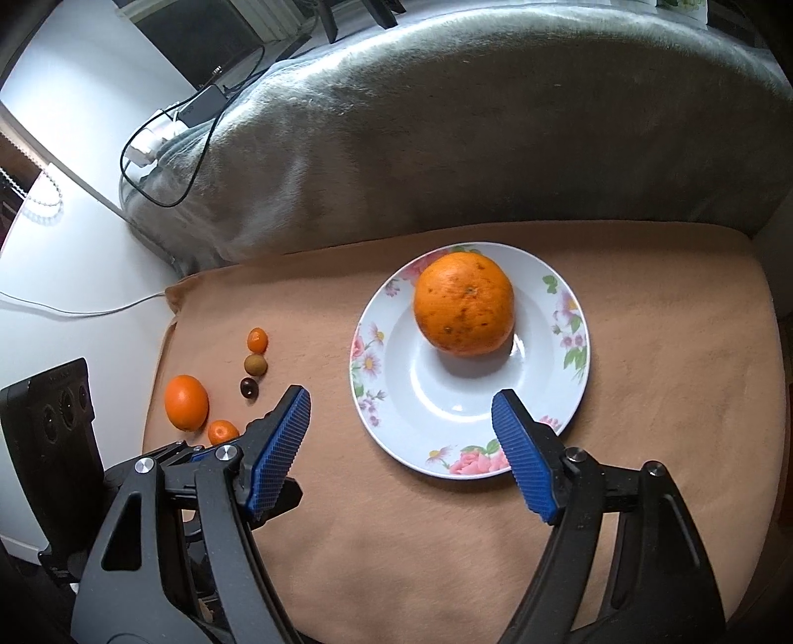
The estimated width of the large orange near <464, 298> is 2.7 inches.
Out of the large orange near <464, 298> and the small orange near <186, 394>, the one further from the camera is the small orange.
